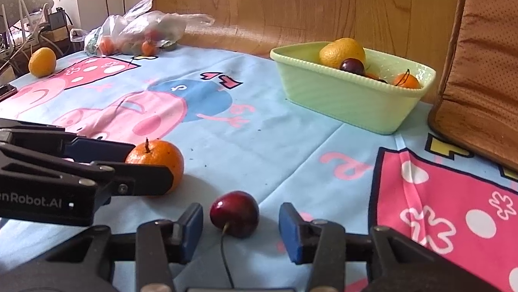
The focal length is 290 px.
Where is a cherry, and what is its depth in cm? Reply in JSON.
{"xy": [234, 213], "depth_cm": 14.5}
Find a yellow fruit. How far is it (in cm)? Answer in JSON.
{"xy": [41, 65], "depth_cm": 46.9}
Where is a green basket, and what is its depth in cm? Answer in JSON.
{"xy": [370, 104], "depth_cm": 23.8}
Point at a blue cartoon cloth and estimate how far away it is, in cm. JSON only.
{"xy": [219, 104], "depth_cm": 31.2}
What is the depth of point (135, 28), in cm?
51.8
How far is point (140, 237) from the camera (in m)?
0.082
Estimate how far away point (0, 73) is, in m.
0.571
